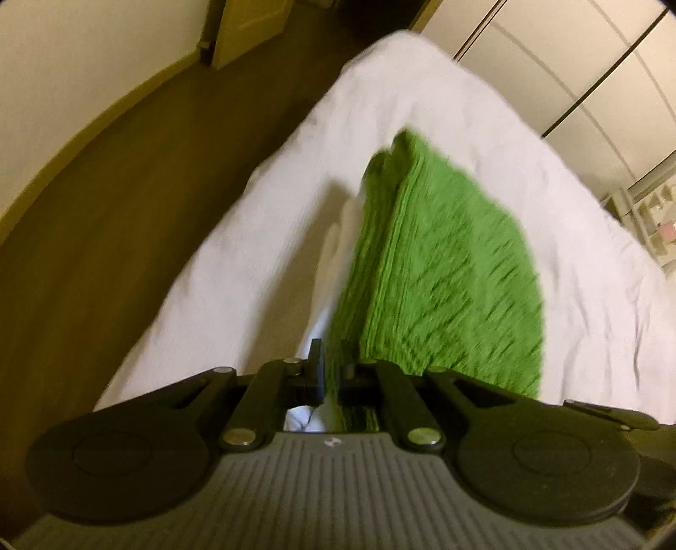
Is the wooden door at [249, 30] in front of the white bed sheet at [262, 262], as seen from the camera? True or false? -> false
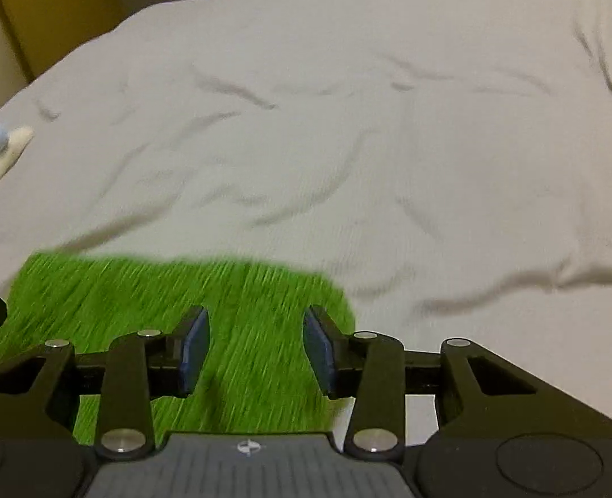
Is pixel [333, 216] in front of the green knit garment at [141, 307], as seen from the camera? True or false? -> false
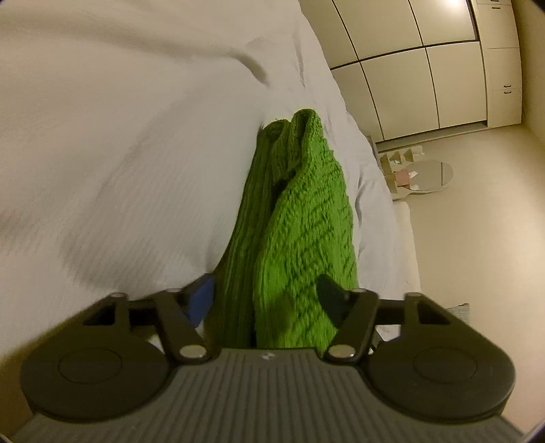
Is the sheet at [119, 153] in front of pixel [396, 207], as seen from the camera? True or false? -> true
